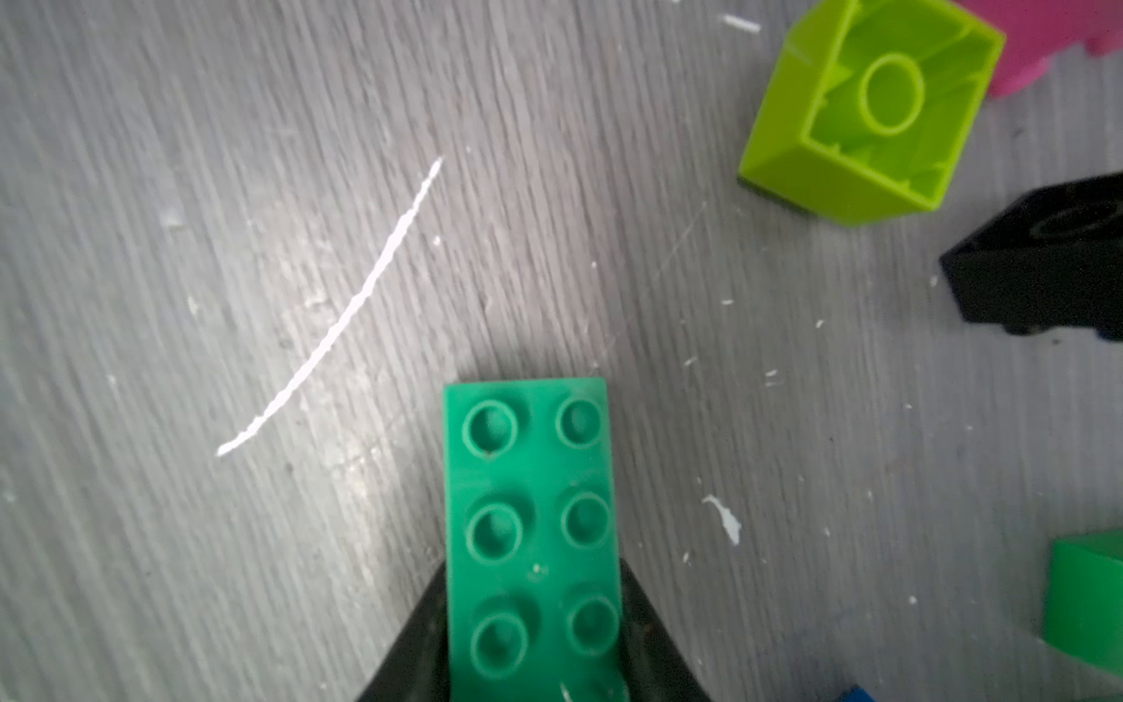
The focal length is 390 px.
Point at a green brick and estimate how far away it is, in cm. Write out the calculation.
Pixel: (532, 547)
Edges: (446, 547), (616, 539)
Span in pixels = √((616 − 446)² + (547 − 539)²) = 170 px
Real span ≈ 3.0 cm
Distance = focal length × real span ÷ span in pixels = 390 × 3.0 ÷ 170 = 6.9 cm
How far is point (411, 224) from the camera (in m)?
0.087
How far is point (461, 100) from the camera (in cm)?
8.5
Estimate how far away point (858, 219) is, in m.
0.086
